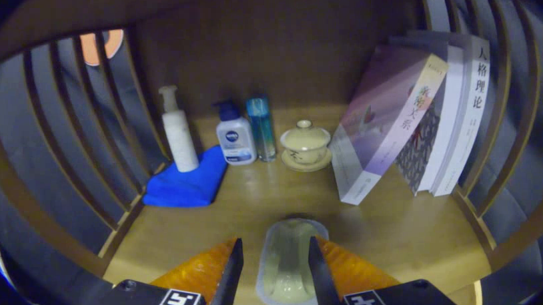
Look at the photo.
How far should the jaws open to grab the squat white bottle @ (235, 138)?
6.2 centimetres
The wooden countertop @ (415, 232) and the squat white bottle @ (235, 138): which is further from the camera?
the squat white bottle
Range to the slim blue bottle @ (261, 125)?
35.8 centimetres
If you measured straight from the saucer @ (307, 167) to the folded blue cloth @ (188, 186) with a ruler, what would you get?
19.9 centimetres
